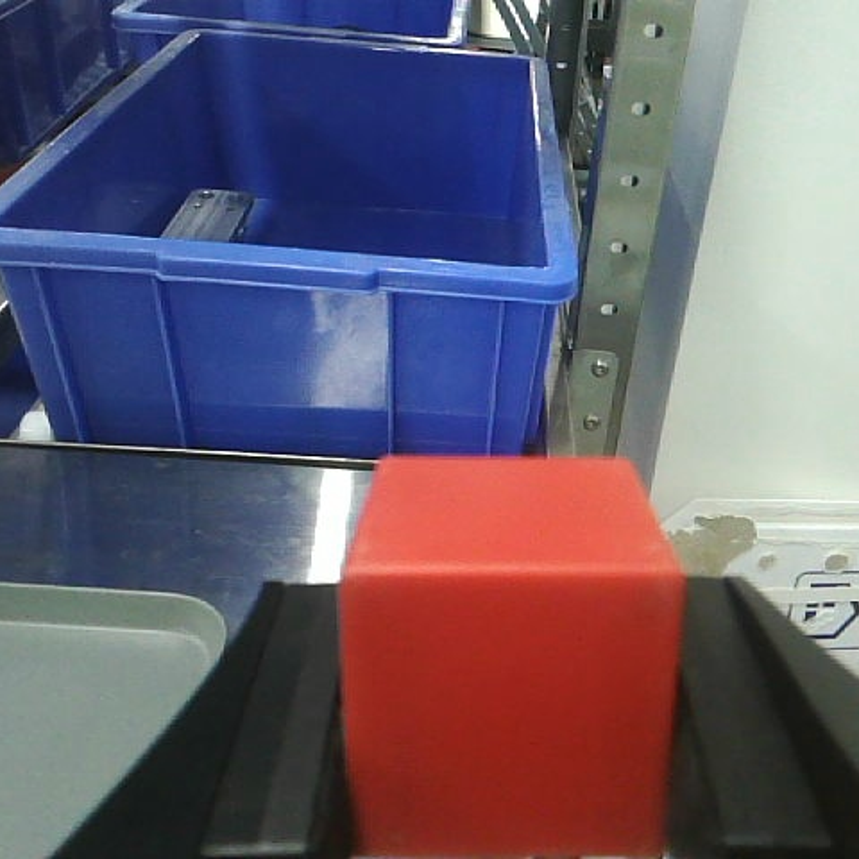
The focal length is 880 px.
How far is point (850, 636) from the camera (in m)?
0.923
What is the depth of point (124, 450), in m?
0.568
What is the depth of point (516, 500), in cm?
9.5
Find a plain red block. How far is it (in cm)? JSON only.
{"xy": [510, 609], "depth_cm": 8.0}
